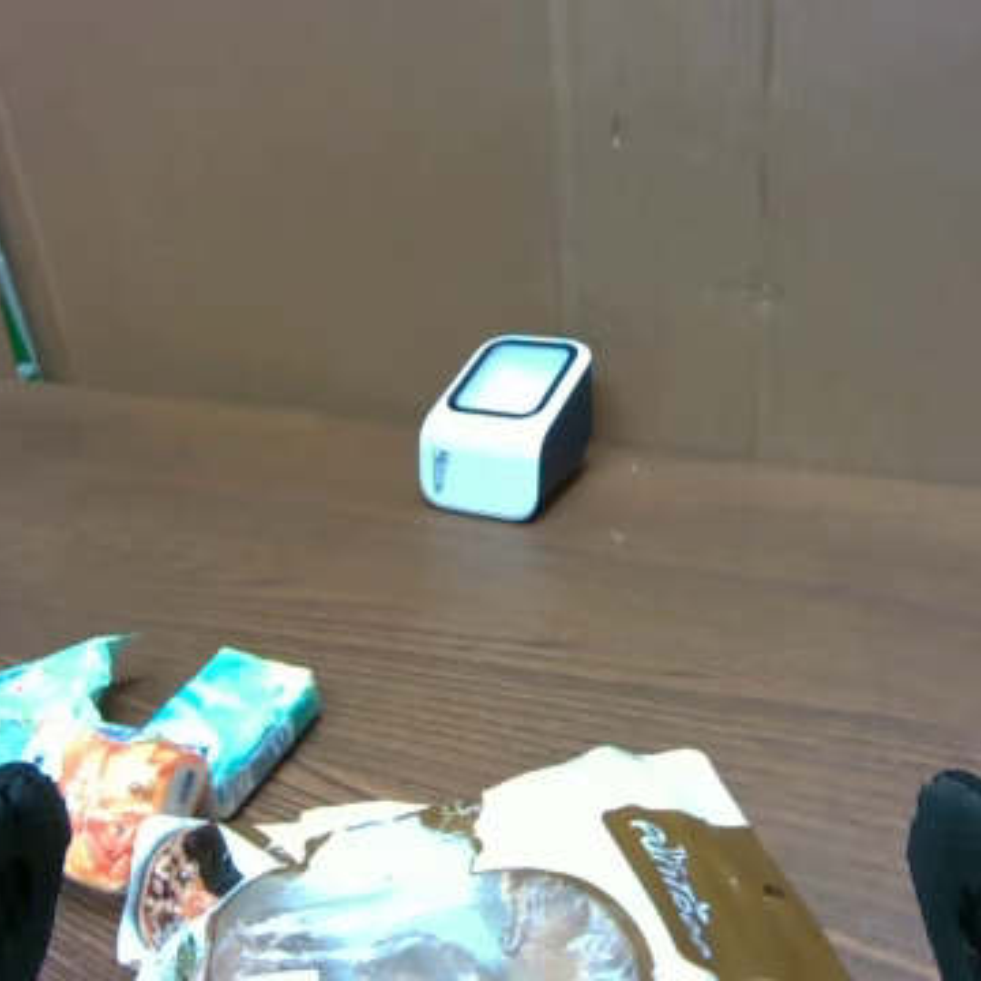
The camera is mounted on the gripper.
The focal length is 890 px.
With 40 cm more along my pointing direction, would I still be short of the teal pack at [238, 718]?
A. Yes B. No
B
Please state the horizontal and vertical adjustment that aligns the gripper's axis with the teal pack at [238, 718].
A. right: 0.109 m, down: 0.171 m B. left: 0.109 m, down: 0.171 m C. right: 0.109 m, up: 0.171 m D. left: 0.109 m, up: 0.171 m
B
